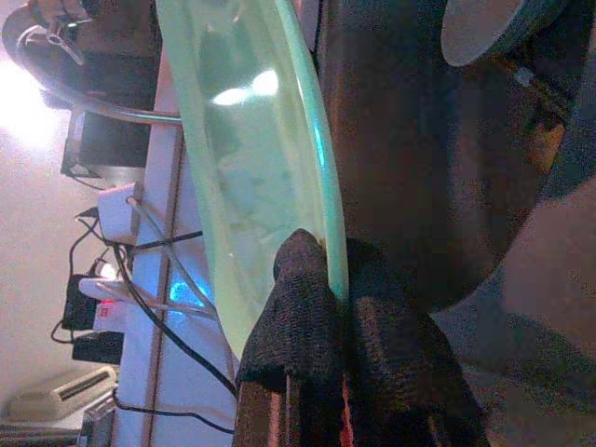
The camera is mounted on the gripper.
**Question:** Camera-to-pixel (156, 390) range?
**Answer:** 47.4 cm

**Question:** If you measured from the camera, would pixel (552, 128) or pixel (209, 91) be closer?
**Answer:** Pixel (209, 91)

**Question:** Report the depth difference of pixel (405, 39) with respect to pixel (535, 146).
**Answer:** 12.6 cm

**Question:** Please report the distance between the lens and pixel (327, 292).
**Answer:** 7.2 cm

**Question:** Tell me how far it is between pixel (535, 146) and pixel (327, 292).
**Answer:** 35.5 cm

